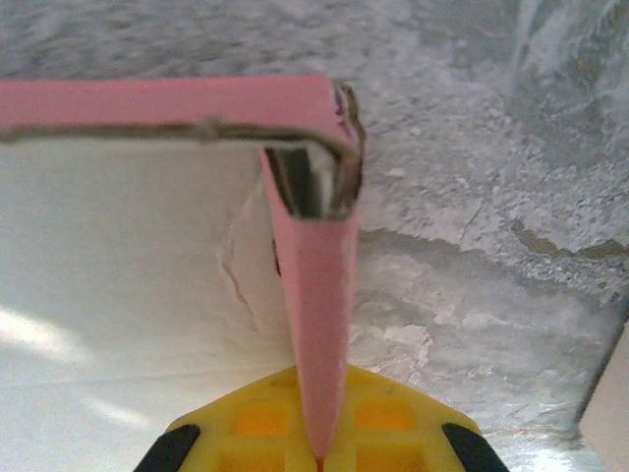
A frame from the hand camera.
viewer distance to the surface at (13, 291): 8.7cm
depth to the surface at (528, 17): 6.9cm
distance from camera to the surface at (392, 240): 8.9cm
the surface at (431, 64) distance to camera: 7.1cm
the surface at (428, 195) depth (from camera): 8.4cm
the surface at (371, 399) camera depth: 7.2cm
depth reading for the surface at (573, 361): 11.5cm
